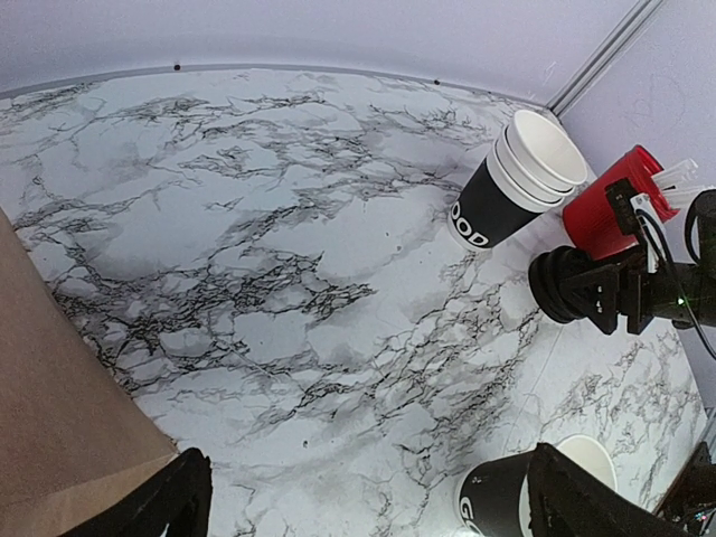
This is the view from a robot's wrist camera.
### What's the depth to pixel (x=573, y=212), in meters? A rough figure will do. Tell me briefly.
Estimated at 0.49m.

### In three-dimensional space, how far apart are pixel (x=573, y=212) and pixel (x=201, y=97), in meters? A rough figure will do. Tell me briefly.
About 0.51m, straight-line.

### Report the depth value at pixel (x=331, y=324). Answer in meters. A rough figure will do. Answer in a sentence.
Its depth is about 0.30m.

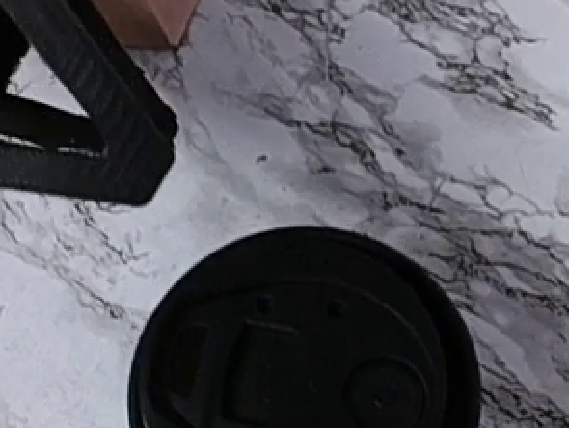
### What's the depth to pixel (x=562, y=99), in meters? A rough figure will do. Tell me briefly.
Estimated at 0.31m.

### In three-dimensional space, how far apart are pixel (x=209, y=309) and pixel (x=180, y=176), in meters? A rough figure will do. Tell me briefly.
About 0.17m, straight-line.

### Report the depth value at pixel (x=6, y=45). Answer in meters. A rough figure will do. Answer in a sentence.
Its depth is about 0.20m.

